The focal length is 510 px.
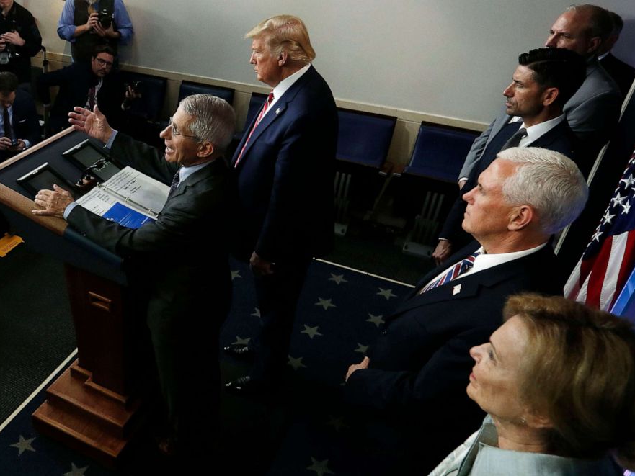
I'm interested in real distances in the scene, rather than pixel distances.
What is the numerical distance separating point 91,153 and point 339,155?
2.94 m

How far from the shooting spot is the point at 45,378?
274cm

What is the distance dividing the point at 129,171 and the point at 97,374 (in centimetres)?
94

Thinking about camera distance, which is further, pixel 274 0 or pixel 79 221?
pixel 274 0

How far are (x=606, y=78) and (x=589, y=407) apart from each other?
298 cm

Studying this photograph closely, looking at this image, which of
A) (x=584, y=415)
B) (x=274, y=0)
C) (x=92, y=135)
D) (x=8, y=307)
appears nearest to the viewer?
(x=584, y=415)

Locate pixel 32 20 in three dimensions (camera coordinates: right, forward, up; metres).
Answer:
(-3.01, 5.29, 2.30)

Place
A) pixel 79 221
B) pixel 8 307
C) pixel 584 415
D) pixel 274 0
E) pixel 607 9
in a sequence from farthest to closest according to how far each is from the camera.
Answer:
pixel 274 0, pixel 607 9, pixel 8 307, pixel 79 221, pixel 584 415

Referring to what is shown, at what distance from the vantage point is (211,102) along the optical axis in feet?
5.79

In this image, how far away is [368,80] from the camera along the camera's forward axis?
4.89 metres

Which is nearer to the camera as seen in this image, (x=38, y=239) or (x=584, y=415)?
(x=584, y=415)

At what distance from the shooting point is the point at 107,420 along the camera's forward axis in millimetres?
2239

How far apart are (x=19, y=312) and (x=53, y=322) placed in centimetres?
25

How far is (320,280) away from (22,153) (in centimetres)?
243

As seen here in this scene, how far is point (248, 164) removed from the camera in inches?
92.1

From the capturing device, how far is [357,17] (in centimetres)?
468

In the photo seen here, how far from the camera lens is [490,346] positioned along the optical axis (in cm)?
119

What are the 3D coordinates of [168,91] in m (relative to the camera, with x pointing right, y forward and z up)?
(-1.66, 5.59, 1.63)

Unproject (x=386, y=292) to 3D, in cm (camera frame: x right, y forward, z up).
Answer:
(53, 392, -42)

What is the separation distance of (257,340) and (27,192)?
4.98ft

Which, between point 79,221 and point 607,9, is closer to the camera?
point 79,221

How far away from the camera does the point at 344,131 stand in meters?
4.82

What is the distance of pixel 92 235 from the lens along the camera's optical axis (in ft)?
5.41
